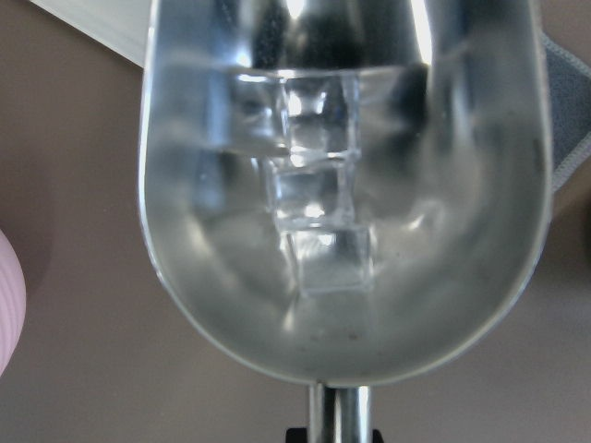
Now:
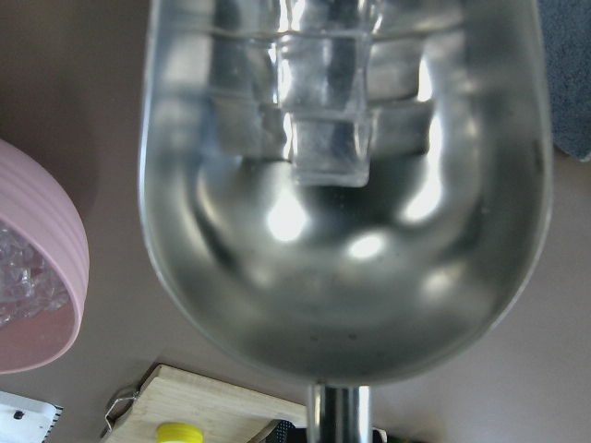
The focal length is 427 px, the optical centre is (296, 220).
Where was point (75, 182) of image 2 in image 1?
[29, 251]
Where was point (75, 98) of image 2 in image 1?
[41, 171]
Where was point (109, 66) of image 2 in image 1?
[73, 145]
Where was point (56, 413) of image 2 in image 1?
out of view
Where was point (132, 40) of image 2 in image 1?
[94, 123]
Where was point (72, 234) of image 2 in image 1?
[4, 284]
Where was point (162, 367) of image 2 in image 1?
out of view
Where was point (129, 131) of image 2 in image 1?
[84, 203]
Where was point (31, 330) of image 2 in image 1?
out of view
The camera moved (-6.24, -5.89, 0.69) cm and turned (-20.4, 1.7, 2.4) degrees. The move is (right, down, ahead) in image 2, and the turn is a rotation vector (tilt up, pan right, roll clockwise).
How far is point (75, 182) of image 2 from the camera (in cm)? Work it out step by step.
Match in image 1: (29, 251)
Lens distortion: small
Without the rotation = (29, 251) rotated by (20.4, -1.7, -2.4) degrees = (0, 107)
Parallax in x = 0 - 75 = -75 px
Pixels from centre = 0 - 296 = -296 px
Depth = (focal length * move right - pixels from centre * move ahead) / parallax = (427 * (-6.24) - (-296) * 0.69) / (-75) = (-2664.48 - (-204.24)) / (-75) = -2460.24 / (-75) = 32.8 cm
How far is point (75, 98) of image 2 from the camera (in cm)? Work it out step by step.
Match in image 1: (41, 171)
Lens distortion: small
Without the rotation = (41, 171) rotated by (20.4, -1.7, -2.4) degrees = (-12, 13)
Parallax in x = -12 - 75 = -87 px
Pixels from centre = -12 - 296 = -308 px
Depth = (focal length * move right - pixels from centre * move ahead) / parallax = (427 * (-6.24) - (-308) * 0.69) / (-87) = (-2664.48 - (-212.52)) / (-87) = -2451.96 / (-87) = 28.2 cm
